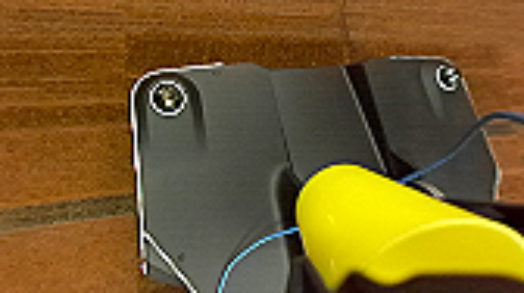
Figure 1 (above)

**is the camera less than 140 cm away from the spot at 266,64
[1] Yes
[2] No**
1

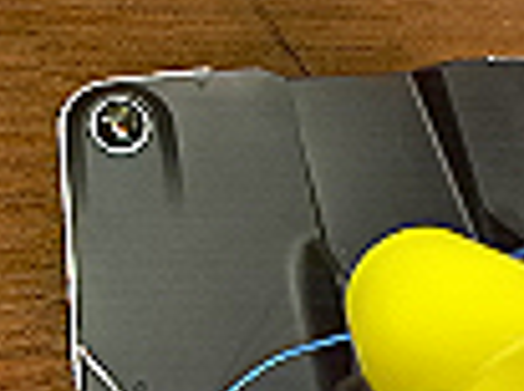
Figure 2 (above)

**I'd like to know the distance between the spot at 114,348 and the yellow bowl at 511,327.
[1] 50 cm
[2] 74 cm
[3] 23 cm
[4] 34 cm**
4

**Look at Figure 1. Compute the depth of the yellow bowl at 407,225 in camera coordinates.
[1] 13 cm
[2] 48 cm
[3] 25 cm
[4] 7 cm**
1

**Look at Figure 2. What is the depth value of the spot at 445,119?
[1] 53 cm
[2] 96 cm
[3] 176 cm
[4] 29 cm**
1

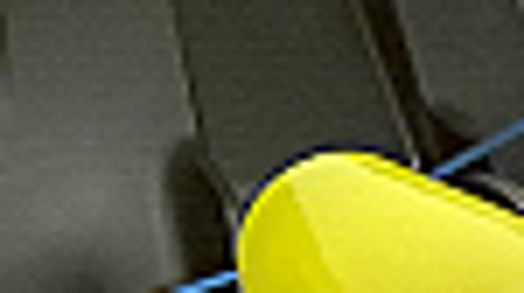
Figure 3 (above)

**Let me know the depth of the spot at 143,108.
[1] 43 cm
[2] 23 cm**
1

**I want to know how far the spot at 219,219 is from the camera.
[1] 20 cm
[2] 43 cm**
2

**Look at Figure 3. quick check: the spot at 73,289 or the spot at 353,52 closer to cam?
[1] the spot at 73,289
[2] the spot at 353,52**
1

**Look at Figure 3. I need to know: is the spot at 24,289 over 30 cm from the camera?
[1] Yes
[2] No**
1

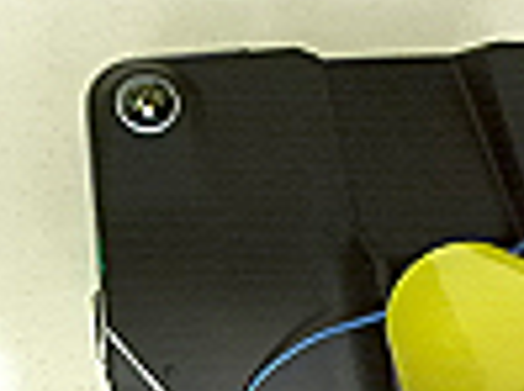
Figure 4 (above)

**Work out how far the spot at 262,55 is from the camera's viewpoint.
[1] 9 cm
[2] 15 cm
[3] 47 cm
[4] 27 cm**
3

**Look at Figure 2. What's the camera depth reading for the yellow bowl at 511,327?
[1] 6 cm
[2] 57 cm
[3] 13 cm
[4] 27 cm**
3

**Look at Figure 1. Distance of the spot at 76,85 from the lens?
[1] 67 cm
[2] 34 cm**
1

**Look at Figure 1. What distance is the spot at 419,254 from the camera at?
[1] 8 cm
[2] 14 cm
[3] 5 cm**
2

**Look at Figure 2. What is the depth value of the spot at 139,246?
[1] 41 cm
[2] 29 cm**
1

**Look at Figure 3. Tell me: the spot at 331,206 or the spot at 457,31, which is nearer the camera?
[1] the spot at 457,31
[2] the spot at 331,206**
2

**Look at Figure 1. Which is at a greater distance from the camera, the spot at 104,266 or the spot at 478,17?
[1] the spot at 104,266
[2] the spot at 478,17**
2

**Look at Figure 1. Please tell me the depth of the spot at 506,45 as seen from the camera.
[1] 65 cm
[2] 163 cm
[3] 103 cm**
3

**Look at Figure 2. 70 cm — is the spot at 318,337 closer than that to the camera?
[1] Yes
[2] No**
1

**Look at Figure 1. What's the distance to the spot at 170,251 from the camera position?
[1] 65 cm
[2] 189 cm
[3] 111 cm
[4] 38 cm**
4

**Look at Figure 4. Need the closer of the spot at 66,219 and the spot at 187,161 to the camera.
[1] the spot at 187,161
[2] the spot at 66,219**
1

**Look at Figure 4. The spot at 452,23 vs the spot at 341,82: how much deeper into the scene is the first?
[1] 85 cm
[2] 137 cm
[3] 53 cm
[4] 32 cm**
4

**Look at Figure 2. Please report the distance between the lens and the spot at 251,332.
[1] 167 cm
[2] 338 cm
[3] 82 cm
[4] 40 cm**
4

